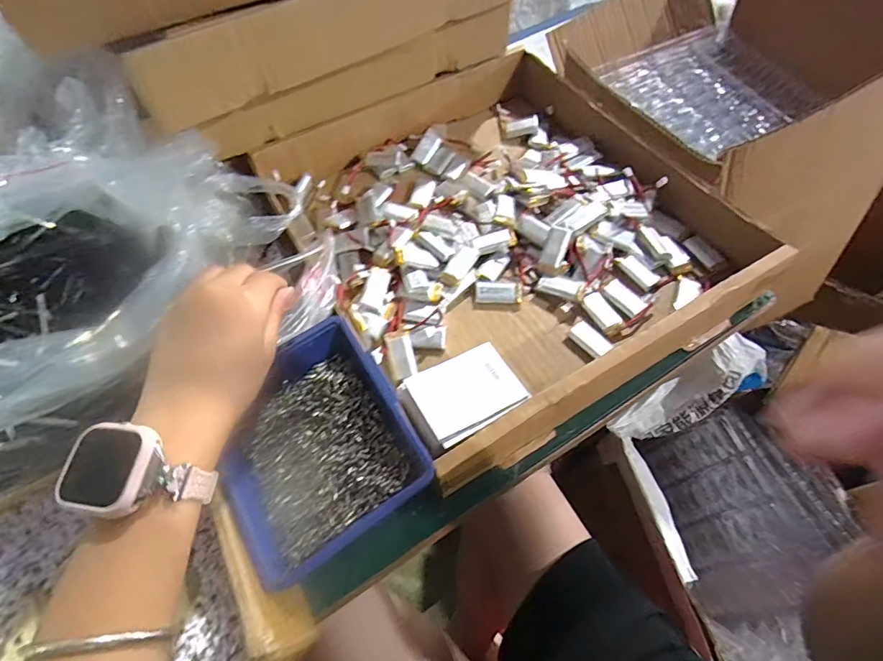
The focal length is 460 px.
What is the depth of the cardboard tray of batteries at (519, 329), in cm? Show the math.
Edge pixels: (438, 464), (796, 256)
Physical size ≈ 39.5 cm
Size in pixels = √((796 − 438)² + (464 − 256)²) = 414 px
Depth = focal length × physical size ÷ size in pixels = 460 × 39.5 ÷ 414 = 43.9 cm
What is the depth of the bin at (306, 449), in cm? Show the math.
Edge pixels: (229, 505), (395, 391)
Physical size ≈ 13.9 cm
Size in pixels = √((395 − 229)² + (505 − 391)²) = 201 px
Depth = focal length × physical size ÷ size in pixels = 460 × 13.9 ÷ 201 = 31.8 cm
